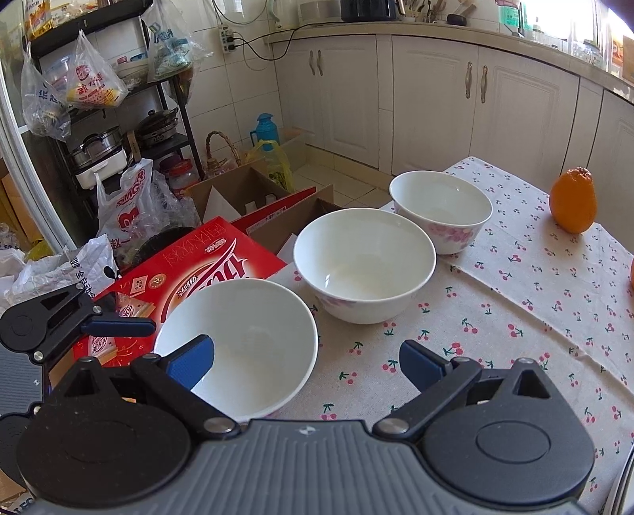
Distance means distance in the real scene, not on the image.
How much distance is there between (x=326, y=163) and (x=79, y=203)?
132.7 centimetres

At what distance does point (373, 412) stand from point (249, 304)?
0.393 feet

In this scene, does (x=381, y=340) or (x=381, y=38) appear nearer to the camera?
(x=381, y=340)

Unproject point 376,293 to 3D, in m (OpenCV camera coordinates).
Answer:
(0.063, 0.020, 0.261)

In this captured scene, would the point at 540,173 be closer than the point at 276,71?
Yes

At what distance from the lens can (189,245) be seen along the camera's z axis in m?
0.58

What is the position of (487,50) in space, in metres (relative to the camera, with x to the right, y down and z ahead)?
(0.600, -0.739, 0.631)

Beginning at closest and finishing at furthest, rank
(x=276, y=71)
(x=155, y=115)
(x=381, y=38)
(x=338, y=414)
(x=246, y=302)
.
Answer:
(x=338, y=414)
(x=246, y=302)
(x=381, y=38)
(x=155, y=115)
(x=276, y=71)

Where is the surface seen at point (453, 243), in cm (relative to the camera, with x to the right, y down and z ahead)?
(13.8, -2.7, 25.4)

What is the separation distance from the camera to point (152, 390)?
6.7 centimetres

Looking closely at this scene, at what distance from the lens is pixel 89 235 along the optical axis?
1.04 m

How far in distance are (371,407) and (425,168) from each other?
47.53 inches

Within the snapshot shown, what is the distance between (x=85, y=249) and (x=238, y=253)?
0.40 m

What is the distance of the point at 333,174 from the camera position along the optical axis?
160.3 cm

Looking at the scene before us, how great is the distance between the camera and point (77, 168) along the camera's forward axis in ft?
2.83

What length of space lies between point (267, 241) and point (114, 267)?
16.23 inches

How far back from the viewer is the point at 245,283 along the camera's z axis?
0.21 metres

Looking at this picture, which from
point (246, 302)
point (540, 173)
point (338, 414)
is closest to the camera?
point (338, 414)

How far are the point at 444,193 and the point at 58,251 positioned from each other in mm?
961

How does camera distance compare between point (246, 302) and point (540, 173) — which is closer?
point (246, 302)

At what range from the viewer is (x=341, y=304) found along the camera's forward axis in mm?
201

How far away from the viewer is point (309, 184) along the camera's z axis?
1552mm

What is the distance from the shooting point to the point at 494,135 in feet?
2.68
